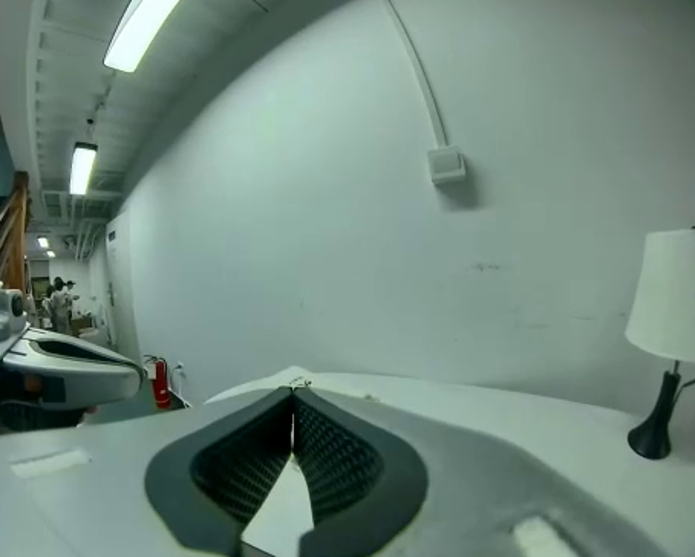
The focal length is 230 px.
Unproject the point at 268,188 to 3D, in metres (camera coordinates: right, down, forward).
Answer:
(-0.305, -0.361, 0.845)

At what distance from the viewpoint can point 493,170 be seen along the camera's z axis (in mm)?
526

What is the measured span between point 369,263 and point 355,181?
0.258 m

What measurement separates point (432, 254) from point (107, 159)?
3.159 meters

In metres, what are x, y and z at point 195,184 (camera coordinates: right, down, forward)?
(-0.864, -0.560, 1.093)

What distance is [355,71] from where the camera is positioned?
0.637 metres

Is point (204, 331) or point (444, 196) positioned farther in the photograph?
point (204, 331)

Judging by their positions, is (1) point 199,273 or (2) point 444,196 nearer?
(2) point 444,196

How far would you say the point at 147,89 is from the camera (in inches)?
39.56

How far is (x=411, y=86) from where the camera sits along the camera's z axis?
0.576 meters

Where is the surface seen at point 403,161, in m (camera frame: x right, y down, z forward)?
(0.167, -0.328, 0.622)

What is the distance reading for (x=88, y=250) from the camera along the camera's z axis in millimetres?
2713

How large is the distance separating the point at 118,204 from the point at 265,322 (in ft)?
10.037

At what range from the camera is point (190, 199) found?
3.683 ft

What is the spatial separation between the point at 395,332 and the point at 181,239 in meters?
1.348

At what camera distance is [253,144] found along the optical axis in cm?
86.6

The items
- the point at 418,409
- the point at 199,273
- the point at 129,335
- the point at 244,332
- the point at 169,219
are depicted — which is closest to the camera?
the point at 418,409

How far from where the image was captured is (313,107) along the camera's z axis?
72.3 centimetres

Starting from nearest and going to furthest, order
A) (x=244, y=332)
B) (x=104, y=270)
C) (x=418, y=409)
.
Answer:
(x=418, y=409) < (x=244, y=332) < (x=104, y=270)

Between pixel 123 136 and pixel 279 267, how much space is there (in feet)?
7.526

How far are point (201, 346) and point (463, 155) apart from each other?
1513 mm

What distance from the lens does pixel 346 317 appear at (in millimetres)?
743

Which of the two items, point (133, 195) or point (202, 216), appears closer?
point (202, 216)
